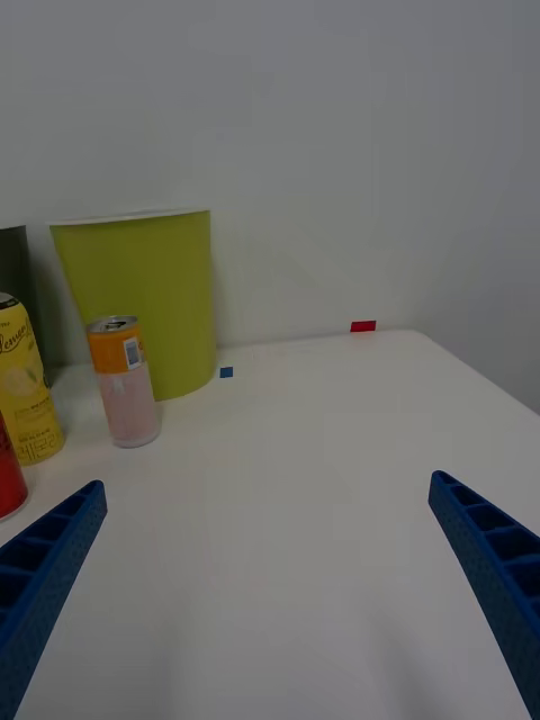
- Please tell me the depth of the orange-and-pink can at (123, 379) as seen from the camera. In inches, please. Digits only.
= 17.3
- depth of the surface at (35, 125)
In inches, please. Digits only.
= 23.1
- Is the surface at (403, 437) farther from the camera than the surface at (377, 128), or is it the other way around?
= surface at (377, 128)
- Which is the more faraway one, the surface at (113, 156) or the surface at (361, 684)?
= surface at (113, 156)
